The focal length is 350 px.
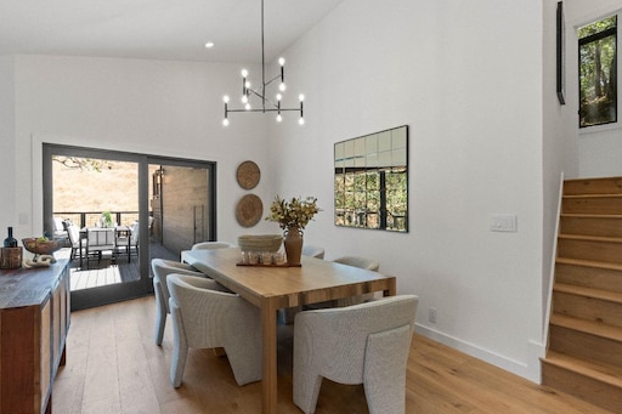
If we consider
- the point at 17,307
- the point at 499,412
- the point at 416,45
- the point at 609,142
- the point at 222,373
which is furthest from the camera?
the point at 609,142

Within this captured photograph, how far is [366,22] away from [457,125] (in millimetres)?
1806

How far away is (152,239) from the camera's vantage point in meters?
4.88

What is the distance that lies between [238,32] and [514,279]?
4202mm

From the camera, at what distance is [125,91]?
4634 mm

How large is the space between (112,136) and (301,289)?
12.1 ft

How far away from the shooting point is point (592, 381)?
2.16 meters

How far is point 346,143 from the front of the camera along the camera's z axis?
4.30m

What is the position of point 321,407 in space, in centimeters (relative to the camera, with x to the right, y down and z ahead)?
(7, 126, 215)

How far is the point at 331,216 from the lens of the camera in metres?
4.65

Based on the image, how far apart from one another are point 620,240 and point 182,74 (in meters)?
5.40

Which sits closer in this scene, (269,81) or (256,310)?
(256,310)

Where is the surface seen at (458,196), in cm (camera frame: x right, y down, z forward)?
(127, -9, 301)

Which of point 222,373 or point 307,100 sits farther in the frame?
point 307,100

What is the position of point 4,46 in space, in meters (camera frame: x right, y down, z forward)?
(-3.11, -1.62, 3.60)

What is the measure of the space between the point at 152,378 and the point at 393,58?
3599 millimetres

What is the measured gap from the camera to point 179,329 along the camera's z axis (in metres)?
2.32

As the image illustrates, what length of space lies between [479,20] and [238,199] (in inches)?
161

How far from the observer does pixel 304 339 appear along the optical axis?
6.60 ft

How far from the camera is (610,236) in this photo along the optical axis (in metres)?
2.88

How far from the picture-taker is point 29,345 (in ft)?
5.45

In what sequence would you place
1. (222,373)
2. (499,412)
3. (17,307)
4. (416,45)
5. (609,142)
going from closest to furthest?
(17,307)
(499,412)
(222,373)
(416,45)
(609,142)

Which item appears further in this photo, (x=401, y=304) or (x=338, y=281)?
(x=338, y=281)
